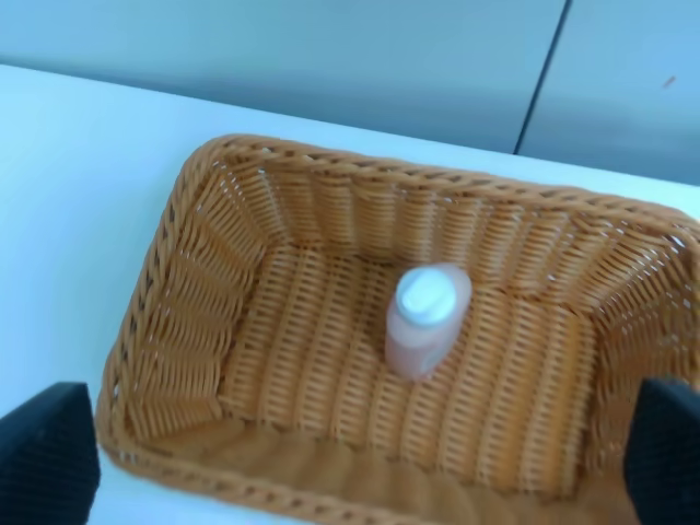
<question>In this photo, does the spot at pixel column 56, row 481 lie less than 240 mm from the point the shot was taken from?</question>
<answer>Yes</answer>
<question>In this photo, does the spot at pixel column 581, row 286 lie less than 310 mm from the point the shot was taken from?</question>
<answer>No</answer>
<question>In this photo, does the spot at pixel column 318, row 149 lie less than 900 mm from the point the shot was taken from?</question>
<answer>Yes</answer>
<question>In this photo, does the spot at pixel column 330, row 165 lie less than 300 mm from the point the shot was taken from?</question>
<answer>No</answer>
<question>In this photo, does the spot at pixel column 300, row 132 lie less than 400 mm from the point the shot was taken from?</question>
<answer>No</answer>
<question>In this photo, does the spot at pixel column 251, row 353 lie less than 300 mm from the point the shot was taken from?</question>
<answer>No</answer>
